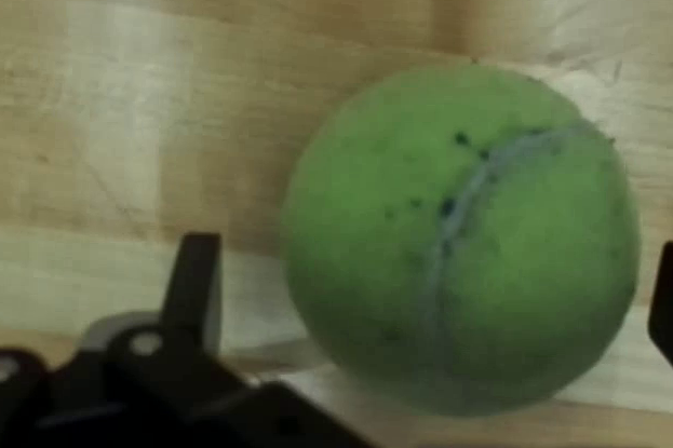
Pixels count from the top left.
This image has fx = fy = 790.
Prompt: Before I do anything, I need to know how wide the tennis ball is. I need it in meters.
Response: 0.063

